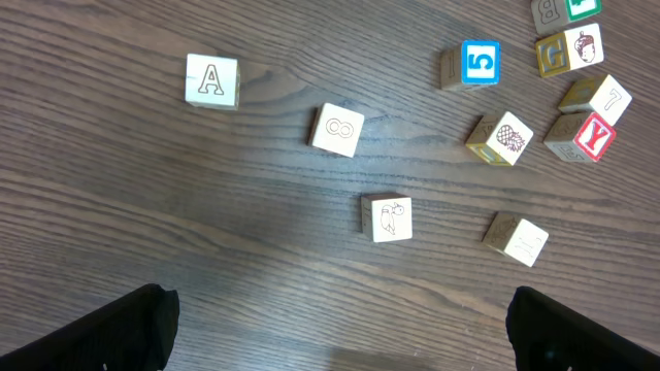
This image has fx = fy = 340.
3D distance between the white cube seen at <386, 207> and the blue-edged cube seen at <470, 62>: 0.12 meters
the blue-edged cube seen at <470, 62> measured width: 0.04 meters
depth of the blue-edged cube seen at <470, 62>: 0.24 meters
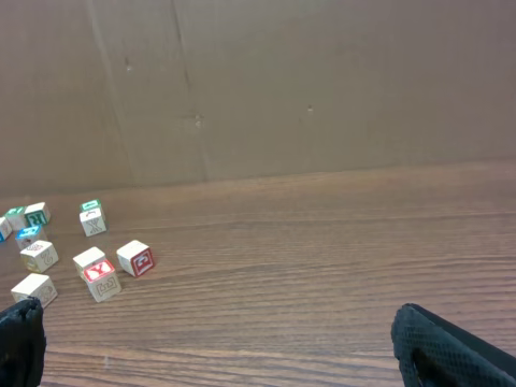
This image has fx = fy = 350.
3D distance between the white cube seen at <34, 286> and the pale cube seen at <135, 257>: 0.11 meters
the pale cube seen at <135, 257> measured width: 0.04 meters
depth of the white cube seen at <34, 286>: 0.39 meters
